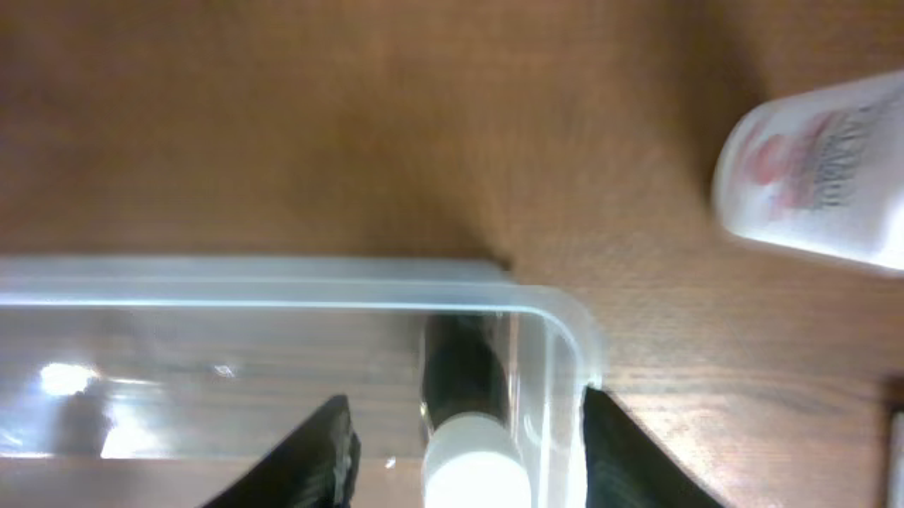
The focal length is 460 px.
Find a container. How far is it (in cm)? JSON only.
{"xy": [808, 185], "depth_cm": 16.4}
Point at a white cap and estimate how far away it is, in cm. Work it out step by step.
Pixel: (475, 473)
Endpoints: (424, 460), (520, 460)
Size in pixels = 520 - 424 = 96 px
Actual size ~ 2.7 cm
Distance = focal length * actual size / size in pixels = 460 * 2.7 / 96 = 12.9 cm
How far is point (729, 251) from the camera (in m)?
0.232
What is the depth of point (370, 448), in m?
0.251
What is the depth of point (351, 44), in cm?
21.5
